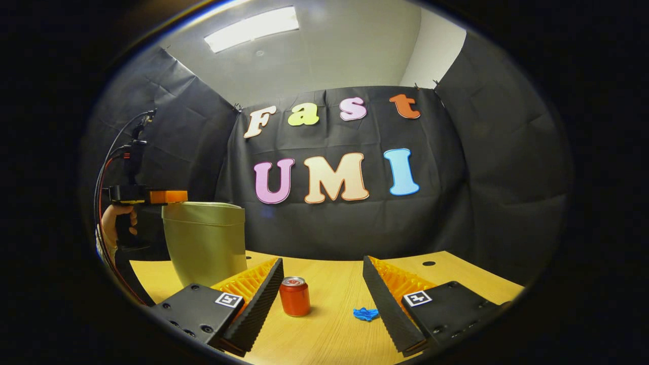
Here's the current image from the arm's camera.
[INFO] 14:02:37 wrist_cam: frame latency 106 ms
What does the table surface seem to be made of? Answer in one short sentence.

It seems to be made of light-coloured wood.

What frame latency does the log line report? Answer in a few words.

106 ms

distance camera the desktop at [330, 324]

About 25.3 cm from the camera.

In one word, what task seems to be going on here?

Cleanup

Which is closer to the camera if you compare the spot at pixel [206, 208] and the spot at pixel [446, 162]?

The spot at pixel [206, 208] is nearer the lens.

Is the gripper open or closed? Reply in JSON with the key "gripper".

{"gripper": "open"}

